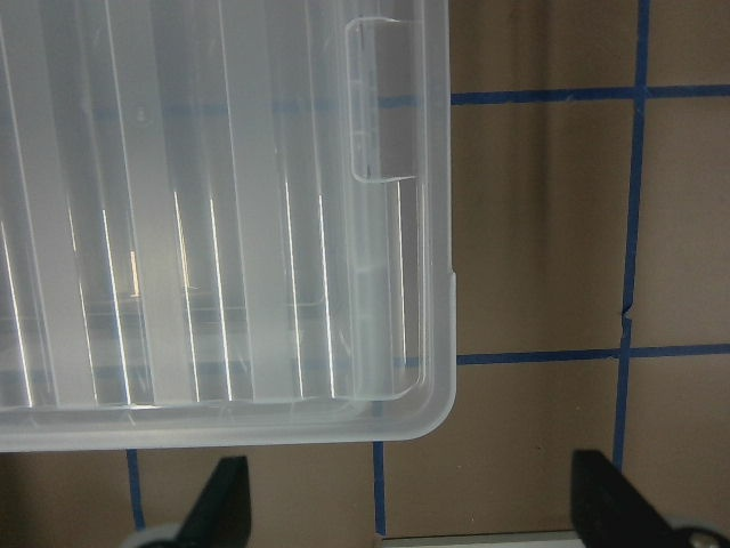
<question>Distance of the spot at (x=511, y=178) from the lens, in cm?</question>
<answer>approximately 47.9 cm</answer>
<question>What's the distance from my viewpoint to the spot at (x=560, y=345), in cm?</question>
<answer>approximately 51.1 cm</answer>
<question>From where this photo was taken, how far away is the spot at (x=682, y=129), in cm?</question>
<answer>approximately 47.3 cm</answer>
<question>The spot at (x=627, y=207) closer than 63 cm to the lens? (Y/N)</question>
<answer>Y</answer>
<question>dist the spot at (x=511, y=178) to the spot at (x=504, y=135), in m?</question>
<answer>approximately 0.039 m</answer>
